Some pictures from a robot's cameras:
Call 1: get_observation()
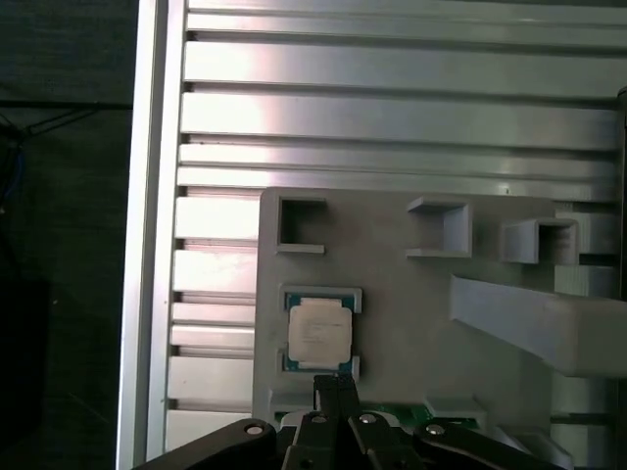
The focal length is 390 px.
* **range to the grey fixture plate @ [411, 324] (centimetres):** 28.3
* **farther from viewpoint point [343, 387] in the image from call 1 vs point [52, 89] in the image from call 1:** point [52, 89] in the image from call 1
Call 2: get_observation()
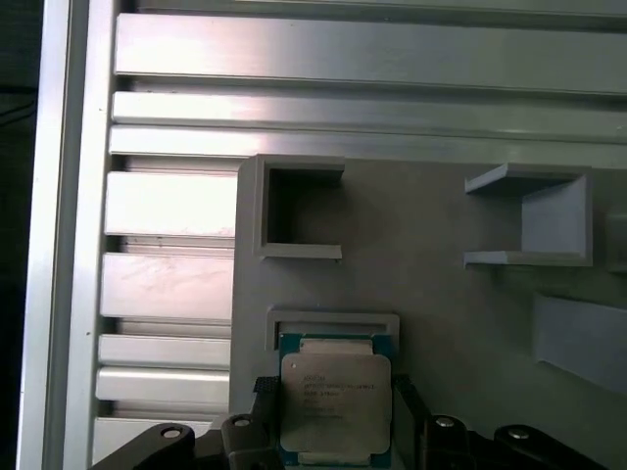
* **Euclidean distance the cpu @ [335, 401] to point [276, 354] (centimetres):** 4.0
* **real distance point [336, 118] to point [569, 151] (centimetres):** 11.7
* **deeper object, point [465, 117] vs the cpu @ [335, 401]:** point [465, 117]
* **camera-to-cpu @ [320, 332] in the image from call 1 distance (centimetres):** 26.8
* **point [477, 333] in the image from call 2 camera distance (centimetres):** 18.1
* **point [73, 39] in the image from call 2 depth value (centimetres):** 19.2
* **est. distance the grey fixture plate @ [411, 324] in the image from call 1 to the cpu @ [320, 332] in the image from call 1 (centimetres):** 6.8
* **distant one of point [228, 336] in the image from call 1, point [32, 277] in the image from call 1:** point [32, 277] in the image from call 1
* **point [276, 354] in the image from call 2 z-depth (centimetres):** 17.7
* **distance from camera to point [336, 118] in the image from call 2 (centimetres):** 19.1
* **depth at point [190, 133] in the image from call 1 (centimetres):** 29.6
